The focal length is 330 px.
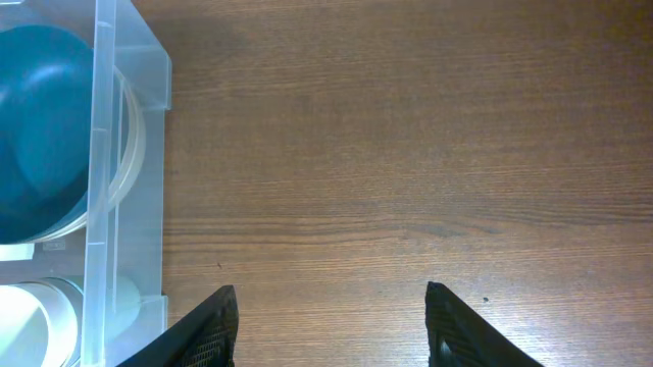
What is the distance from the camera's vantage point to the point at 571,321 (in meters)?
0.34

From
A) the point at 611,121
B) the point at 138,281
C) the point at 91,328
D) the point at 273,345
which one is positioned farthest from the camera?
the point at 611,121

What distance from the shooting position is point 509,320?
0.34 meters

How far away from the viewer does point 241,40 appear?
0.39 m

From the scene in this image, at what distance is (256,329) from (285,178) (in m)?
0.16

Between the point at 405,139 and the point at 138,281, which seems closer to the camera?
the point at 138,281

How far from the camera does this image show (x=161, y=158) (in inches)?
14.21

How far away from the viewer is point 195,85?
0.38 meters

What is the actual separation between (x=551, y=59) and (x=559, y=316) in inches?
11.10

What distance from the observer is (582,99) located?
1.207 feet

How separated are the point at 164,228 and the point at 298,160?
16.3 centimetres

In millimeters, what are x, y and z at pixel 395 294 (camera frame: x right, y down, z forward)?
(75, 116, 343)

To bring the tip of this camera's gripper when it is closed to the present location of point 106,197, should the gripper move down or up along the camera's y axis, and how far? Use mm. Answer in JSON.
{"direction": "up", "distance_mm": 24}

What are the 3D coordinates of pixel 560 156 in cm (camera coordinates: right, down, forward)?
(26.0, -2.9, 36.0)

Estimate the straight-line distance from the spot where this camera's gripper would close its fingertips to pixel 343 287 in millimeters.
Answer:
262

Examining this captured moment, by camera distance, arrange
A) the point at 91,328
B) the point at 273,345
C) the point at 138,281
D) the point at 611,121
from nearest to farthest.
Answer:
the point at 91,328, the point at 138,281, the point at 273,345, the point at 611,121

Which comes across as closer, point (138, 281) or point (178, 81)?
point (138, 281)

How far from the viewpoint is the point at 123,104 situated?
0.906 feet

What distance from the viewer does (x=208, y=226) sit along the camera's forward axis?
35.6 centimetres

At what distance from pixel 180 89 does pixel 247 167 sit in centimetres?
12.3

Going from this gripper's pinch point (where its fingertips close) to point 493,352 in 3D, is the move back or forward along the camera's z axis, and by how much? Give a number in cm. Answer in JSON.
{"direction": "back", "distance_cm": 3.5}

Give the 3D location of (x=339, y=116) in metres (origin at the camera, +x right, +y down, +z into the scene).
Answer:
(0.017, -0.073, 0.370)

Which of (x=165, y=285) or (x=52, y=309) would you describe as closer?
(x=52, y=309)

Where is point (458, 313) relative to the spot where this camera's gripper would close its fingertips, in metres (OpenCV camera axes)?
(0.031, -0.005, -0.021)

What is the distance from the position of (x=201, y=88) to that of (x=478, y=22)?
1.080ft

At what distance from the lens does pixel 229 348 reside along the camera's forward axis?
3.48 inches

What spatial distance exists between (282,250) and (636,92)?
431mm
